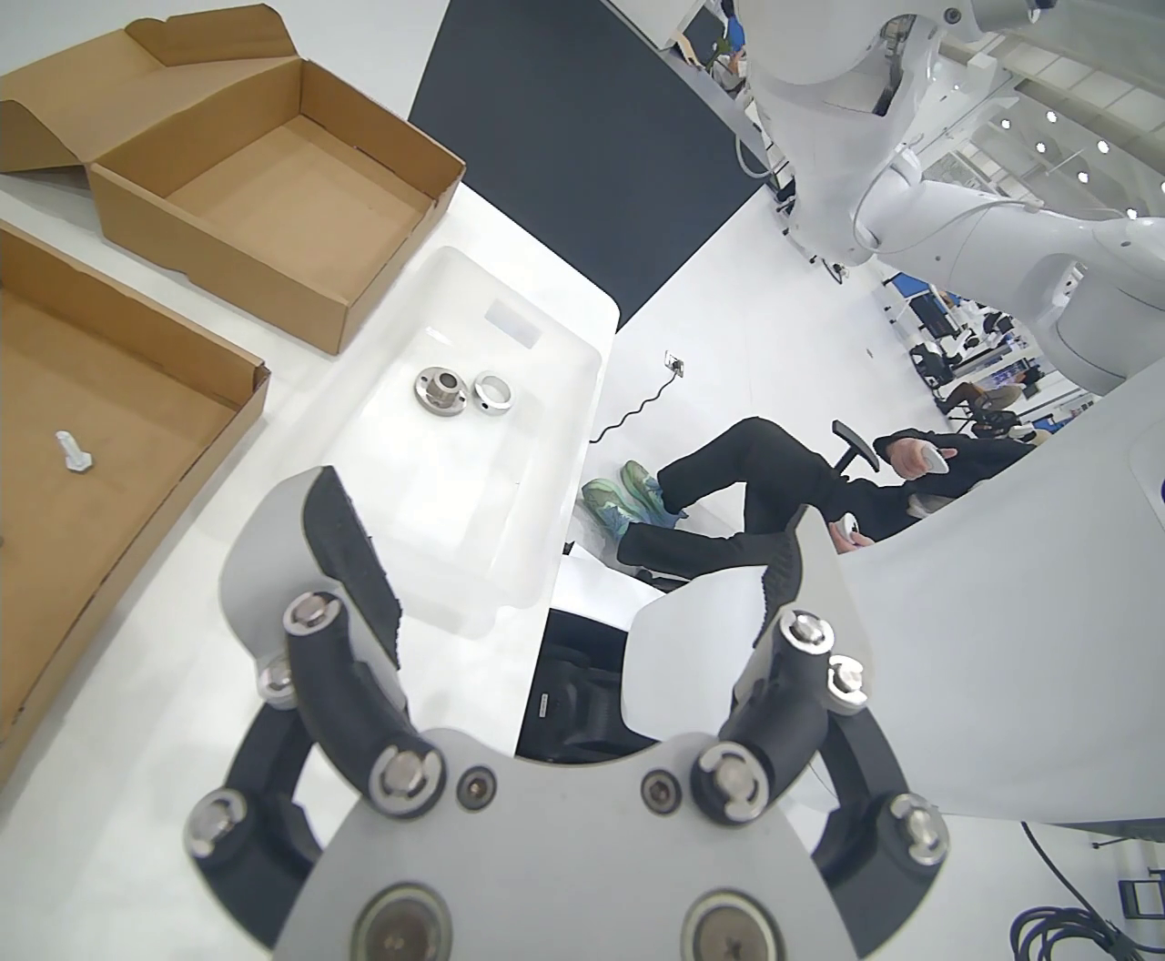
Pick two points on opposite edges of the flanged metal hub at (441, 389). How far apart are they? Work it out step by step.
Real size ≈ 5.0 cm
Edge pixels: (441, 368), (441, 416)
Apparent size = 416 − 368 = 48 px
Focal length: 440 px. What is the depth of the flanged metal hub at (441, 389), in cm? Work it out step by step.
Distance from the camera = focal length × real size / apparent size = 440 × 5.0 / 48 = 45.8 cm
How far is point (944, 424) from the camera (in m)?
5.26
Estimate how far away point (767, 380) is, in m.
2.81
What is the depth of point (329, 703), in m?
0.07
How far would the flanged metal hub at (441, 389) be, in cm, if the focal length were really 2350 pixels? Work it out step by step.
Distance from the camera = focal length × real size / apparent size = 2350 × 5.0 / 48 = 244.8 cm
